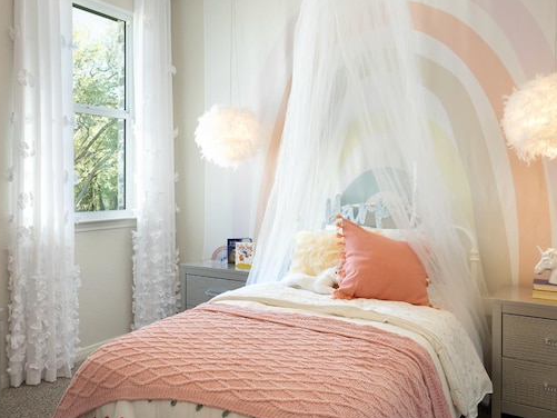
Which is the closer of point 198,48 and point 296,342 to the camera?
point 296,342

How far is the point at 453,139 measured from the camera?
132 inches

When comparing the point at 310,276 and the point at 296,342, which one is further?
the point at 310,276

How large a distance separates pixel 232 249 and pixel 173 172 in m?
0.94

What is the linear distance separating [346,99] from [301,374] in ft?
7.08

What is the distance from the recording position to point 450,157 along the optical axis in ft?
11.0

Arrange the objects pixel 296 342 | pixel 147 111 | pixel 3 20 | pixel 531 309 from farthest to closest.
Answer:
1. pixel 147 111
2. pixel 3 20
3. pixel 531 309
4. pixel 296 342

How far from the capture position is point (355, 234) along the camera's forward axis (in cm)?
292

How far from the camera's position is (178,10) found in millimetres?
4507

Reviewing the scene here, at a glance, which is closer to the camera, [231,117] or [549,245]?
[549,245]

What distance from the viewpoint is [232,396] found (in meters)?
1.64

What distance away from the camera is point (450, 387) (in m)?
2.25

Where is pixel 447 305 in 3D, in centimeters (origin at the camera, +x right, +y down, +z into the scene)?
(88, 50, 278)

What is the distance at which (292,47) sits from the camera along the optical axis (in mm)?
3970

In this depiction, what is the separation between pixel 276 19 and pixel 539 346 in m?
2.86

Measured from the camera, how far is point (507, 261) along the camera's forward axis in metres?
3.25

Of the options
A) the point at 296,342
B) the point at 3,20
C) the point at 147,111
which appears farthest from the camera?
the point at 147,111

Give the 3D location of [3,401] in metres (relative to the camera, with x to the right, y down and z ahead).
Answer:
(-1.61, 1.13, 3.03)

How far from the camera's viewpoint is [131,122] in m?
4.20

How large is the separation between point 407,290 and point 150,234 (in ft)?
7.34

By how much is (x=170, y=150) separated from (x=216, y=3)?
1289 mm

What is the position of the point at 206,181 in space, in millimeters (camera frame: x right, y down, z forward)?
(-617, -233, 4430)

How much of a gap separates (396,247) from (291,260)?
2.22 feet
